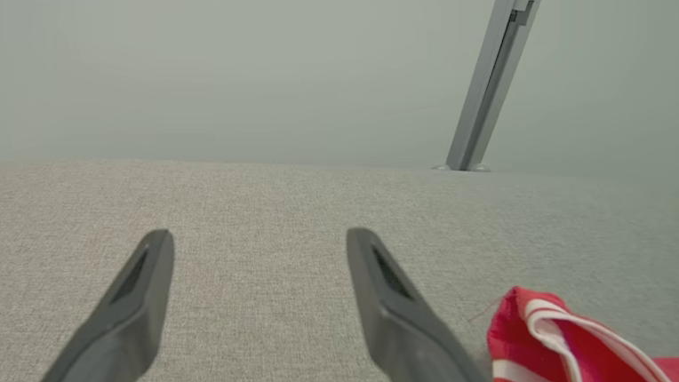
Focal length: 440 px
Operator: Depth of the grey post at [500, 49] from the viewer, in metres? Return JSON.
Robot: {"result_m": 0.718}
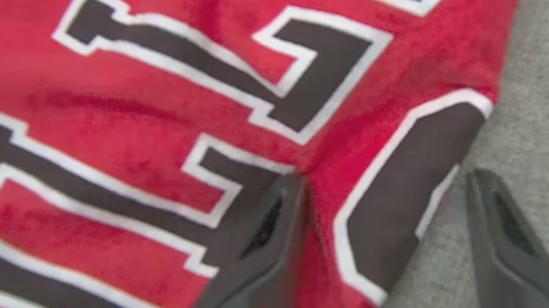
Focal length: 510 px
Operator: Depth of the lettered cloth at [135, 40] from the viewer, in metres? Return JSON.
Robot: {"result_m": 0.101}
